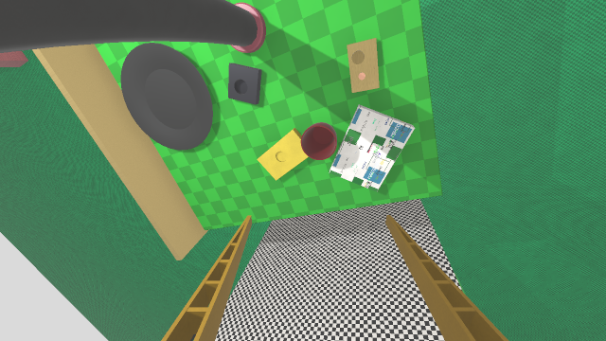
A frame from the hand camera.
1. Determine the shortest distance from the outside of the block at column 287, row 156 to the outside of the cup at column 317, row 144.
0.016 m
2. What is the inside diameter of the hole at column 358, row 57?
0.025 m
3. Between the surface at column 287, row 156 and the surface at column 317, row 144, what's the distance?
0.085 m
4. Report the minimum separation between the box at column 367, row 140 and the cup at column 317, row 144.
0.016 m
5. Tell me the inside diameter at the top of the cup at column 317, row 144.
0.072 m
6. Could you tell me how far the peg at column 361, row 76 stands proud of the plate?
0.010 m
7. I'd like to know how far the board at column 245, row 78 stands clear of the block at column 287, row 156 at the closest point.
0.101 m
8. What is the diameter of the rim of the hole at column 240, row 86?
0.033 m
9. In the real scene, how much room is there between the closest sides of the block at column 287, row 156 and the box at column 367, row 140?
0.055 m
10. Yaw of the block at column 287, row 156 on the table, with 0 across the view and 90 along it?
41°
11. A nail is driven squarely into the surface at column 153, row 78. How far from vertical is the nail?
1°
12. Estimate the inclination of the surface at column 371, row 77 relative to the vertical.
90°
